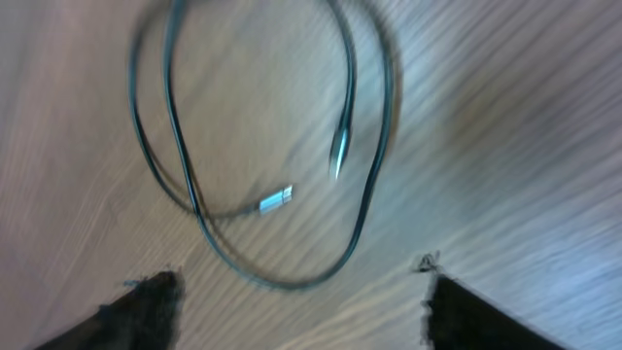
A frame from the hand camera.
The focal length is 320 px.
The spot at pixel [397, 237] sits 22.1 centimeters from the camera.
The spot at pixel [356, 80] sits 20.4 centimeters from the camera.
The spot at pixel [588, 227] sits 18.0 centimeters from the camera.
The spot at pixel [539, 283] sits 19.6 centimeters from the camera.
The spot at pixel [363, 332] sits 25.2 centimeters from the camera.
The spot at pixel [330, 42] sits 20.4 centimeters from the camera.
